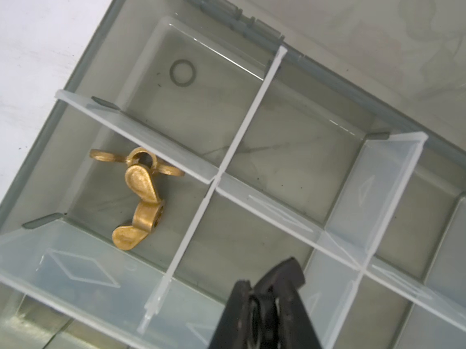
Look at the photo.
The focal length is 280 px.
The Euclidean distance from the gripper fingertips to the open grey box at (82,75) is 11.6 centimetres.
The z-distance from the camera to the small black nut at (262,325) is 7.9 centimetres.
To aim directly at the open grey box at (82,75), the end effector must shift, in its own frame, up.
